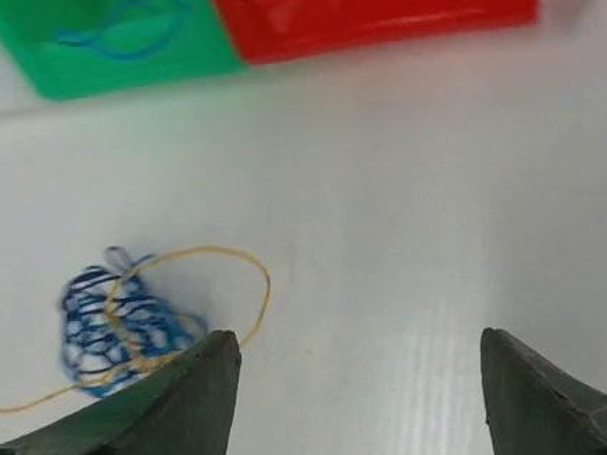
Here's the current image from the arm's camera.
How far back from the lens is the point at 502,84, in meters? About 0.236 m from the camera.
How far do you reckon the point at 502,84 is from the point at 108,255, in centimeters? Around 21.4 cm, point to point.
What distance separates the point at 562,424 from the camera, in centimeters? 8.3 cm from the camera.
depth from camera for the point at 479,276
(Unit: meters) It's roughly 0.231 m from the lens.
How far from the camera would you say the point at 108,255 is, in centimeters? Looks like 33.1 cm.
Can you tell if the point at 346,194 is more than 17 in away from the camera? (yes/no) No
